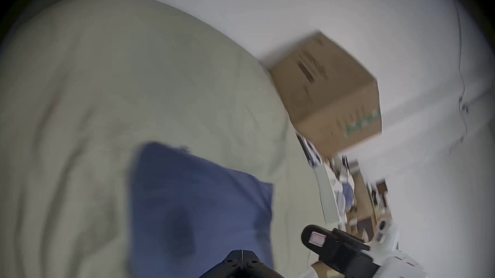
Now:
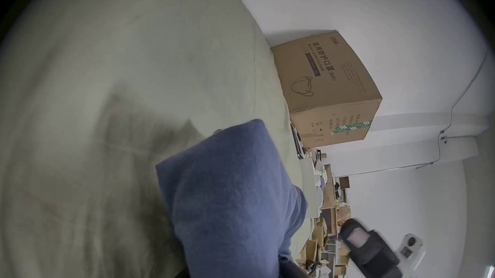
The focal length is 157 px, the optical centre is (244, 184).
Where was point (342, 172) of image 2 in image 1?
[375, 175]
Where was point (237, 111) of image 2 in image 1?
[207, 128]
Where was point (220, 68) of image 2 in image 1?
[190, 102]
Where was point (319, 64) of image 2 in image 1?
[310, 69]
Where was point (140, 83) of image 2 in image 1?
[131, 123]
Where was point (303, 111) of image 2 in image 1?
[306, 118]
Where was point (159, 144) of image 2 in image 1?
[141, 150]
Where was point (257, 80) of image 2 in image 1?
[238, 101]
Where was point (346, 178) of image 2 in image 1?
[383, 181]
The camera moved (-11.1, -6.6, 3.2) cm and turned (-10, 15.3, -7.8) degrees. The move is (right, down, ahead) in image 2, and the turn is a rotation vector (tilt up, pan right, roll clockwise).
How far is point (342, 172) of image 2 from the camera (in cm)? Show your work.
Same point in image 1: (375, 175)
Lens distortion: too large to triangulate
Depth by eye ~ 252.2 cm
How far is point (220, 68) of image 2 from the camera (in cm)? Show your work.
Same point in image 1: (190, 102)
Lens distortion: too large to triangulate
Depth by eye ~ 16.8 cm
